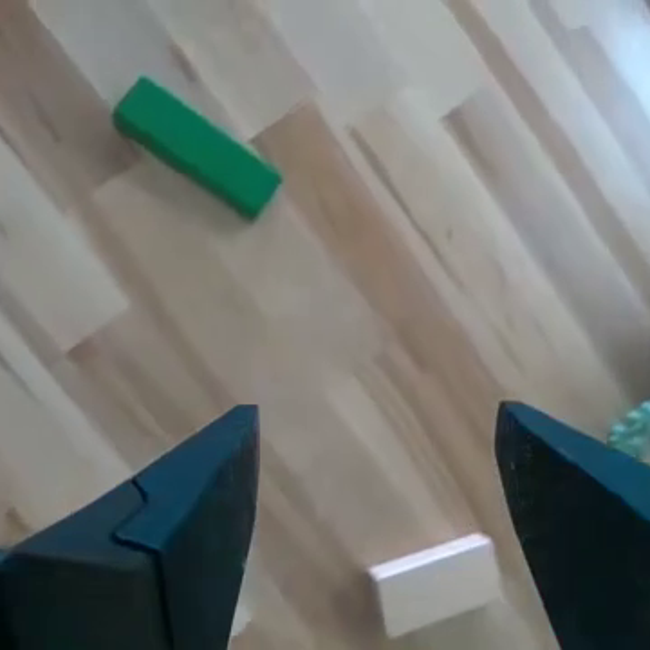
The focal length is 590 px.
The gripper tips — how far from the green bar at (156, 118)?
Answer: roughly 20.1 cm
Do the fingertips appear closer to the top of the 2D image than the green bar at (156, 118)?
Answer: no
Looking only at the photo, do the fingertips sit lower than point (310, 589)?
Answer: no
